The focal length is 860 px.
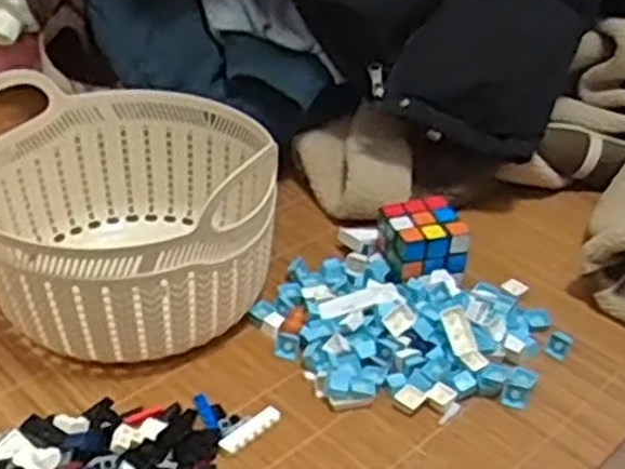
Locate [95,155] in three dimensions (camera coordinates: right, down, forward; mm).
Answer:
(-185, -68, 771)

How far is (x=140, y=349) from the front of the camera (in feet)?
2.071

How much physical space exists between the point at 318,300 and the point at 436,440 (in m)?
0.163

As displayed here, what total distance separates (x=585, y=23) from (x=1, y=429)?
65.1 cm

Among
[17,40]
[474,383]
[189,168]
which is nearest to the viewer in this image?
[474,383]

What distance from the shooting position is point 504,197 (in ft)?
2.837

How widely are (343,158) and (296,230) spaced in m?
0.090

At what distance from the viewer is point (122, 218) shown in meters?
0.793

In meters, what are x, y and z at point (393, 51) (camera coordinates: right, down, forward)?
(0.075, -0.170, 0.804)

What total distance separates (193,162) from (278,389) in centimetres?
23.5

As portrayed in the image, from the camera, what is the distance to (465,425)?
0.604 m

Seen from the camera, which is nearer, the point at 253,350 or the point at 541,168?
the point at 253,350

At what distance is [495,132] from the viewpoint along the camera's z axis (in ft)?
2.606

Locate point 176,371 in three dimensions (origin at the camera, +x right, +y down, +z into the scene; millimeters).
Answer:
(-99, 101, 645)

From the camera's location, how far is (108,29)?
81.2cm

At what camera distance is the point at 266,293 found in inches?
29.17

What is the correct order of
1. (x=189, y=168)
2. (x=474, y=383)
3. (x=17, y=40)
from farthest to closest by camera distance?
(x=17, y=40)
(x=189, y=168)
(x=474, y=383)

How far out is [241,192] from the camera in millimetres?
730

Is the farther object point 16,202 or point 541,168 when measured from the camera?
point 541,168

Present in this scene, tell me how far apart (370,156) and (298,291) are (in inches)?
6.58

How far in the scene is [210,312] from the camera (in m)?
0.631

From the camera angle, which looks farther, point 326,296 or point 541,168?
point 541,168

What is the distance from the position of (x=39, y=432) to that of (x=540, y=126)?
0.540 meters
